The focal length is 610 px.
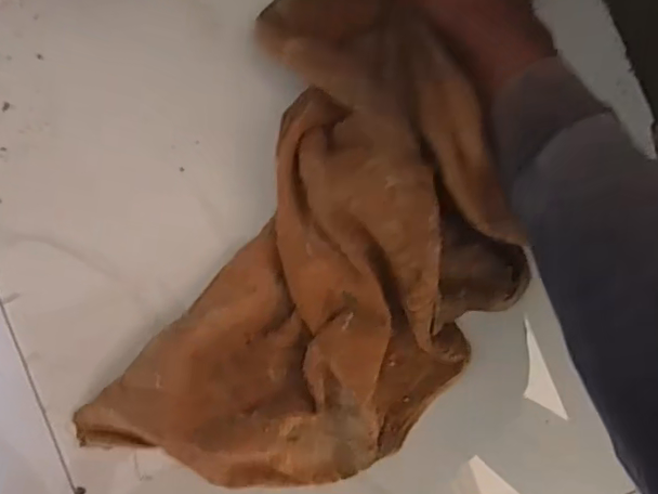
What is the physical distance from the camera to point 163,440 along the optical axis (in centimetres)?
38.8

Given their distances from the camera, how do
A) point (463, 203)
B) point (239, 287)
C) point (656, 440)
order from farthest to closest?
1. point (239, 287)
2. point (463, 203)
3. point (656, 440)

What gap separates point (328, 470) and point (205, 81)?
0.285 meters

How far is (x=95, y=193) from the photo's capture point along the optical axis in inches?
16.83

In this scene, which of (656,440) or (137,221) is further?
(137,221)

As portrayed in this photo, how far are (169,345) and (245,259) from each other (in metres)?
0.073

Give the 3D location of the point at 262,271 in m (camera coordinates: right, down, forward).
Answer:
(-0.044, 0.016, 0.401)

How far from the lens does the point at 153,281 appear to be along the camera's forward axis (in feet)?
1.392

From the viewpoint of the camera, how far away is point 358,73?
378 mm

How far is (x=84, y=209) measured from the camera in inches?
16.79

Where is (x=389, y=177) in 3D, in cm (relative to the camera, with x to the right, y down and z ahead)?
(3.4, -4.0, 34.9)

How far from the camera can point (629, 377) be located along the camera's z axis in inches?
10.80

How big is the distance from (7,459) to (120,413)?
9.8cm

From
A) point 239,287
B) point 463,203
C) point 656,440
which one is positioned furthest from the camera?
point 239,287

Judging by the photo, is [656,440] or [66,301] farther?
[66,301]

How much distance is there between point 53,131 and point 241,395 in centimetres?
22.6

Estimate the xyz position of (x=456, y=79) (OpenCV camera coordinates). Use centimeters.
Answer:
(7.3, -9.6, 35.3)

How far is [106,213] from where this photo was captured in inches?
16.78

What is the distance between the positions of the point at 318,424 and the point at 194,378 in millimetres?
87

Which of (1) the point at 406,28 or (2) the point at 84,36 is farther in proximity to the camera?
(2) the point at 84,36

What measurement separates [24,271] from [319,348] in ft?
0.697

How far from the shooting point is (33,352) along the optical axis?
41.5cm

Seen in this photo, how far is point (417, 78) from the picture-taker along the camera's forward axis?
1.207 ft
